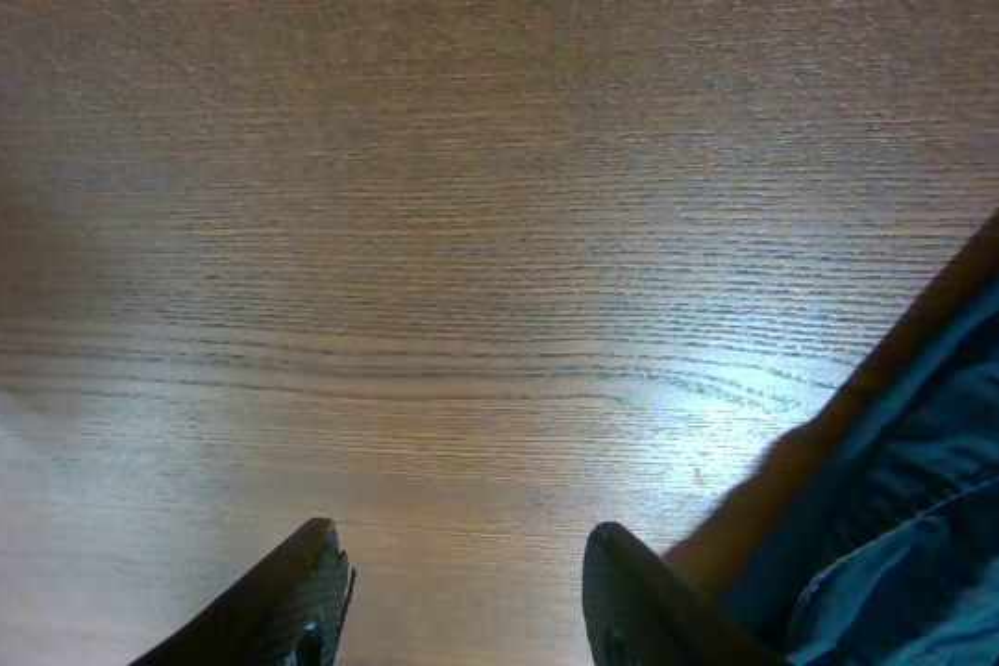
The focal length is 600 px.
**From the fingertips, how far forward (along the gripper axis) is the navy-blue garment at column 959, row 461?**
approx. 8.5 centimeters

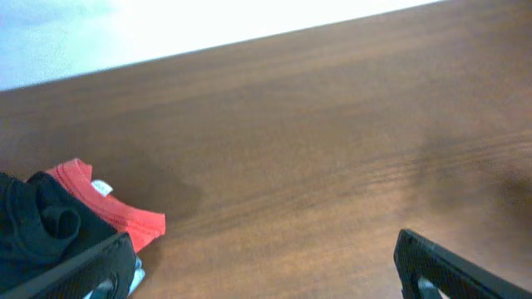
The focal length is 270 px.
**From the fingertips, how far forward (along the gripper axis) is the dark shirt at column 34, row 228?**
approx. 12.3 centimeters

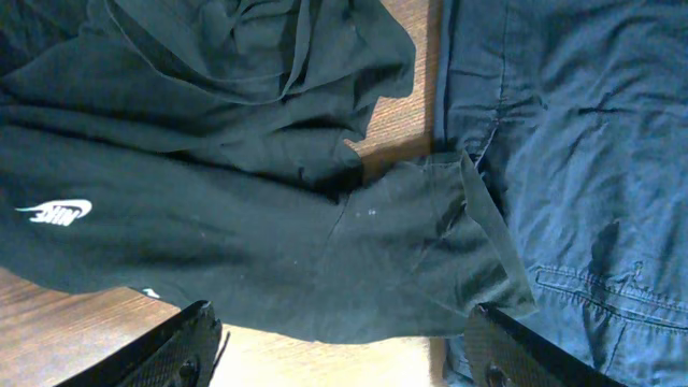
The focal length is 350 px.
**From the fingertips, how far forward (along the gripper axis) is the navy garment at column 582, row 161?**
approx. 17.6 centimeters

